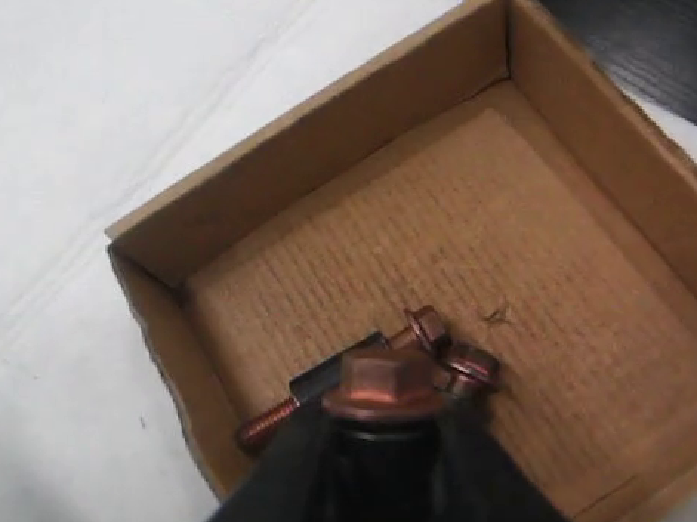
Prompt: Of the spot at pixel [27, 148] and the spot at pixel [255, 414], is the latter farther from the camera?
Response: no

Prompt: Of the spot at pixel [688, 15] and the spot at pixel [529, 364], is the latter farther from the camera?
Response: no

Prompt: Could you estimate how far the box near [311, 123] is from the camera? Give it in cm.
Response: 24.0 centimetres

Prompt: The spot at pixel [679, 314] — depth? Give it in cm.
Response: 23.1 centimetres

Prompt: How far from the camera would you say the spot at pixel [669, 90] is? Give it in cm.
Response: 26.5 centimetres

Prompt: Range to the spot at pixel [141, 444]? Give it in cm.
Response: 25.2 centimetres

